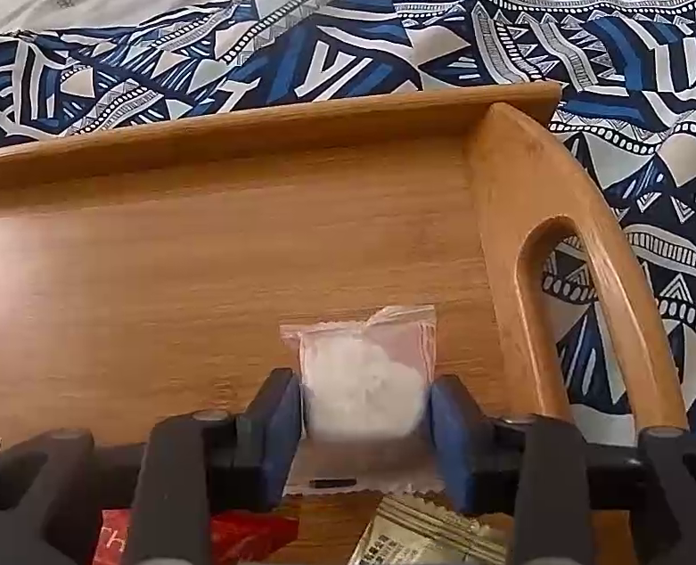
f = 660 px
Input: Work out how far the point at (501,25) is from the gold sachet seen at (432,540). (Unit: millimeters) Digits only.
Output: 268
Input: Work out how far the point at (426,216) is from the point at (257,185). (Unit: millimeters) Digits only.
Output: 68
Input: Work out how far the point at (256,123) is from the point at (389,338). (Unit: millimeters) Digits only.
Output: 136
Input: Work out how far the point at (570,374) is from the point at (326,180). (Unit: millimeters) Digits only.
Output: 119
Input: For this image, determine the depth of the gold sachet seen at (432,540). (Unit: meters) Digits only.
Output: 0.147
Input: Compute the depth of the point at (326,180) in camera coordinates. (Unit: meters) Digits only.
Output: 0.254
